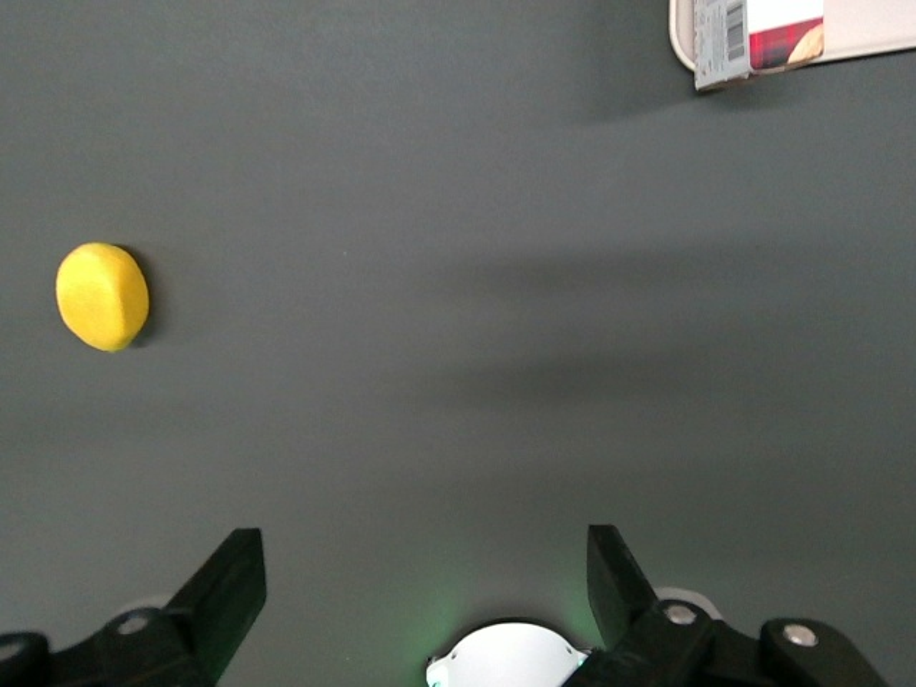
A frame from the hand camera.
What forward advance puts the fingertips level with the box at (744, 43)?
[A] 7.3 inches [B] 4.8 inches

A

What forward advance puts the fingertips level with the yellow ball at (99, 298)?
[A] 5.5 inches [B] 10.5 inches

B

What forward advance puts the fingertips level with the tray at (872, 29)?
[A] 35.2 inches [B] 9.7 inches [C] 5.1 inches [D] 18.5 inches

B

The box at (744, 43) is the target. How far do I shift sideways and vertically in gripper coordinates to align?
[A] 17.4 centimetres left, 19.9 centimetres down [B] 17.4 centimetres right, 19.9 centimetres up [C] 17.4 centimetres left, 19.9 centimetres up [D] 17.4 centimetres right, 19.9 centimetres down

B

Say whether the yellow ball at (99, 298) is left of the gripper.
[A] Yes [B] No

A

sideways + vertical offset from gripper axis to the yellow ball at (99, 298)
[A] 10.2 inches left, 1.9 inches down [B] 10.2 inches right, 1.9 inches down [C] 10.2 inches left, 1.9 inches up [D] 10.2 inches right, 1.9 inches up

C

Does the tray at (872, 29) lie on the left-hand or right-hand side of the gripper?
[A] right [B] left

A

